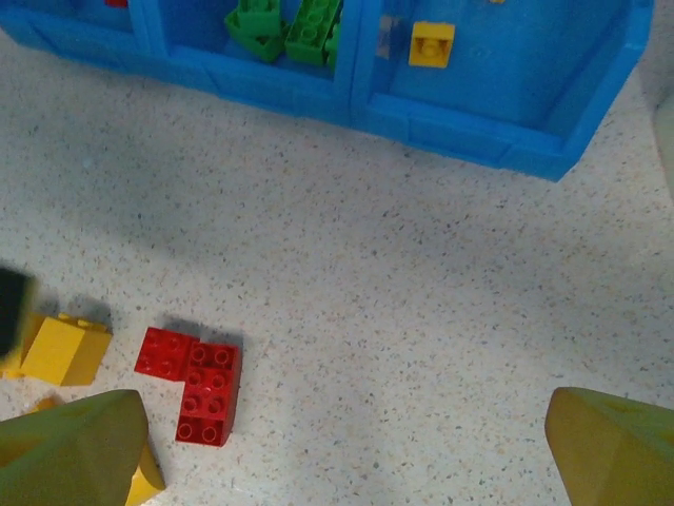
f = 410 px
- Rejecting the object shown lower in the frame, which of the large yellow brick at [64, 357] or the green square brick at [258, 20] would be chosen?
- The green square brick
- An arrow drawn on the photo from the large yellow brick at [64, 357] to the green square brick at [258, 20] points which way horizontally, right or left?
- Right
- Turn the image a quarter turn anticlockwise: which of the large yellow brick at [64, 357] or the green square brick at [258, 20] is then nearer the left-hand edge?
- The green square brick
- After swapping the positions of the green square brick at [258, 20] and the large yellow brick at [64, 357] in an editor, which side of the large yellow brick at [64, 357] is the green square brick at [258, 20] on, left or right?
- Left
